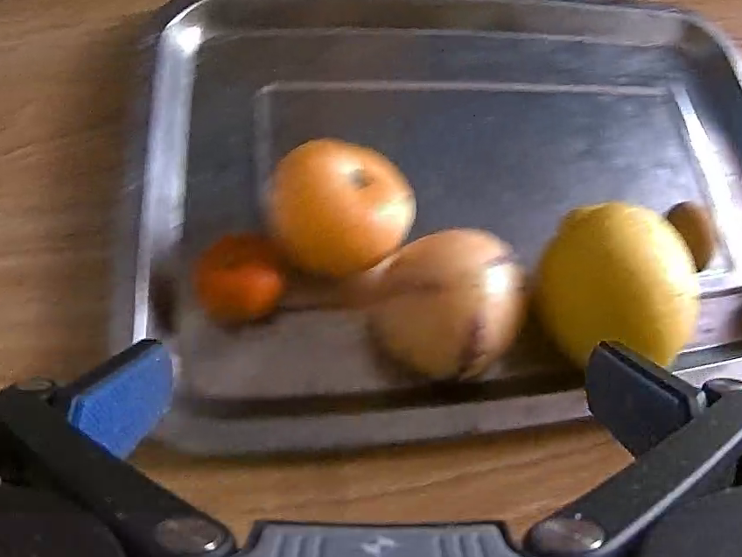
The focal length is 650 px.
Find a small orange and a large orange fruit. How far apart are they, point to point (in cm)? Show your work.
Small orange: pixel (240, 278), depth ≈ 20.7 cm
Large orange fruit: pixel (341, 207), depth ≈ 20.9 cm
Gap across the image ≈ 4.1 cm
Depth gap = 20.9 - 20.7 = 0.2 cm
Distance = √(gap across the image² + depth gap²) = √(4.1² + 0.2²) = 4.1 cm
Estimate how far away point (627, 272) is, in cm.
19.6
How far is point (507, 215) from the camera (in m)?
0.259
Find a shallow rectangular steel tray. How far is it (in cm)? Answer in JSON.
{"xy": [516, 109], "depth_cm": 28.8}
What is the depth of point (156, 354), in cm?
12.1
